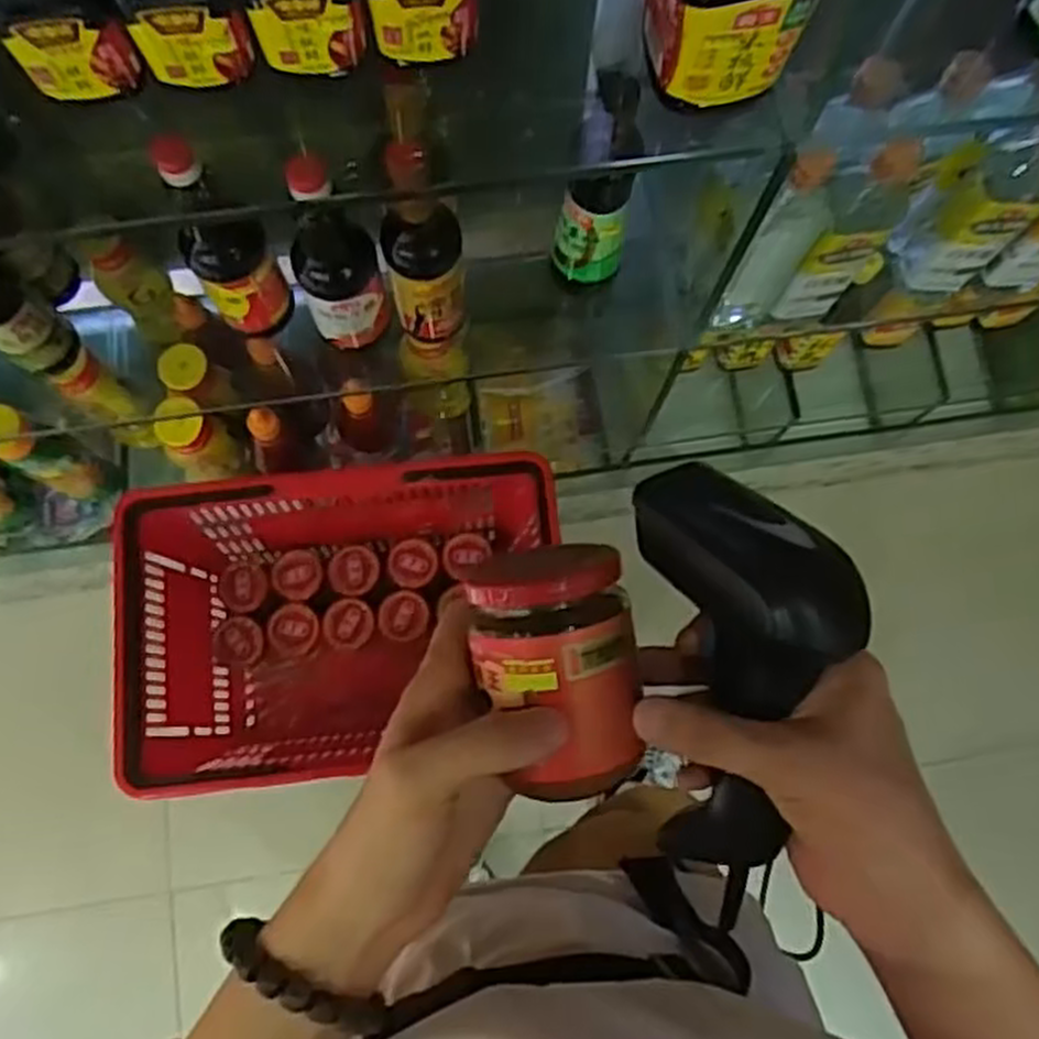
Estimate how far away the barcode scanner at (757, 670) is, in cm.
35.7
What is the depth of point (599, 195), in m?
0.722
